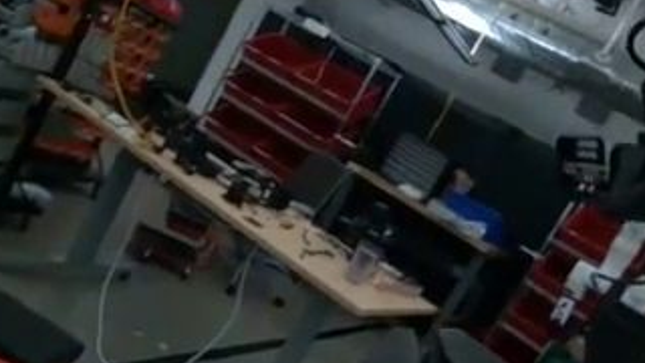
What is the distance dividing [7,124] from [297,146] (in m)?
1.980

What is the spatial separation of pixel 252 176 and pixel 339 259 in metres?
0.742

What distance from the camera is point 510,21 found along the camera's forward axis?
14.244 ft

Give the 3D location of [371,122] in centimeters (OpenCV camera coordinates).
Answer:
(34.9, -40.0, 454.5)

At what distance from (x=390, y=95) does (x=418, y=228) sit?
1.058 m

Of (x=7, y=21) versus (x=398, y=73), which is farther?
(x=398, y=73)

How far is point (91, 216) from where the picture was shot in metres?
3.086

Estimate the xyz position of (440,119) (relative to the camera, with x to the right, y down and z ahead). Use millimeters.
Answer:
(798, -406, 4401)

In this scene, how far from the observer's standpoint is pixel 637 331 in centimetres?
65.2

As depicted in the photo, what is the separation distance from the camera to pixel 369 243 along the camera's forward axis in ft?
7.483

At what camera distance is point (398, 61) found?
4.669 meters

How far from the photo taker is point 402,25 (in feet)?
15.580

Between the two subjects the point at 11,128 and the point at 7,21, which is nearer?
the point at 7,21

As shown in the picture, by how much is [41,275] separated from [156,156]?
2.753 feet

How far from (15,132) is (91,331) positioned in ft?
3.433

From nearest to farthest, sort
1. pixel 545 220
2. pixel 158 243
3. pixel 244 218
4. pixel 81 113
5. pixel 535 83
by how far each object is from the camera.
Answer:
pixel 244 218 < pixel 81 113 < pixel 158 243 < pixel 545 220 < pixel 535 83

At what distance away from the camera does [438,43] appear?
4623 millimetres

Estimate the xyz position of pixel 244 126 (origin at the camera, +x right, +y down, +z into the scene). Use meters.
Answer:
(-0.539, -0.383, 4.782)

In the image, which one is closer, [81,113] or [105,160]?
[81,113]

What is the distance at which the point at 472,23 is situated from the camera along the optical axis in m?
4.558

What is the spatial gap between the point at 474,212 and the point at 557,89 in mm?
1049

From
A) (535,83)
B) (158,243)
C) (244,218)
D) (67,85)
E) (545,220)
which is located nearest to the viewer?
(244,218)

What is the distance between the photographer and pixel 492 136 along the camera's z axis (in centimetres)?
426.0
